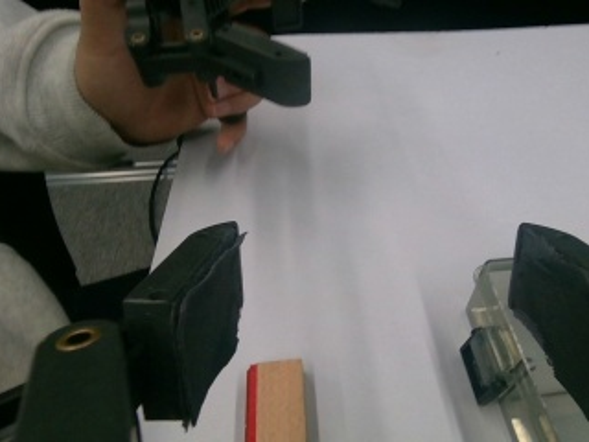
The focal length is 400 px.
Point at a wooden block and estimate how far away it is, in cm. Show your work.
Pixel: (275, 418)
Endpoints: (247, 400), (302, 400)
Size in the image = 302 - 247 = 55 px
Physical size ≈ 2.3 cm
Distance from the camera = focal length × physical size / size in the image = 400 × 2.3 / 55 = 16.7 cm
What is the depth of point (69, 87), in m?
0.244
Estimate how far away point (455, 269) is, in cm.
23.0
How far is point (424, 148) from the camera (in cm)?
30.2
